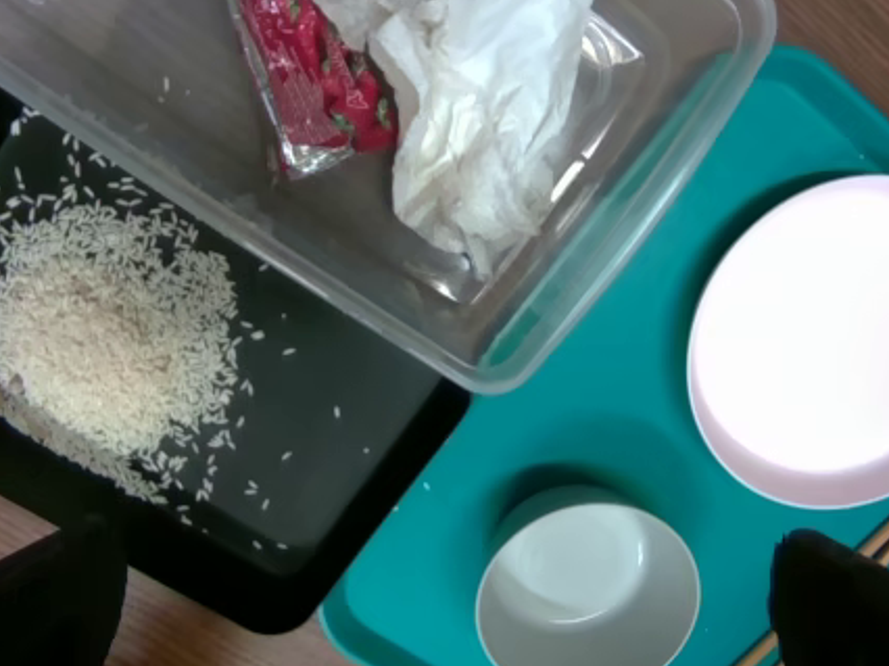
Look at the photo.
Prompt: What translation, sideways and vertical only, points the jaws at the bowl seen at (589,583) in millimeters? No need to be exact.
Response: right: 83 mm and down: 252 mm

Prompt: how much do we shift the wrist sideways to center the fingers on the pink plate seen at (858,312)
[millimeters] No need to be exact.
Response: right: 231 mm

Prompt: how much further does the gripper need to advance to be level with the bowl seen at (589,583)
[millimeters] No need to be exact.
Response: 224 mm

Prompt: How far does the hand need to go straight ahead to be even with the pink plate in millimeters? No need to be exact.
Response: 273 mm

